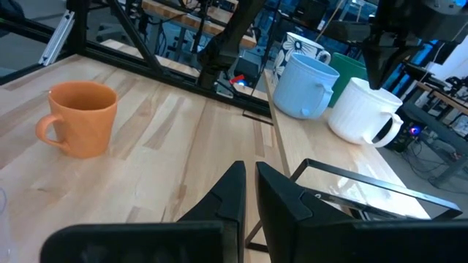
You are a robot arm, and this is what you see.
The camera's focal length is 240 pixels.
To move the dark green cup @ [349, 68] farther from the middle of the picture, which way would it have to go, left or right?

right

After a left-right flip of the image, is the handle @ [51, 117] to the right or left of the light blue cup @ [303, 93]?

right

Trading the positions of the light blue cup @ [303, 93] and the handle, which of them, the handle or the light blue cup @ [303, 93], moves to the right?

the handle

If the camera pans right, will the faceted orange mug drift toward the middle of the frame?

no

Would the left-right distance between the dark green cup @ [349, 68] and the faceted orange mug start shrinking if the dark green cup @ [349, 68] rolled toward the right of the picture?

no

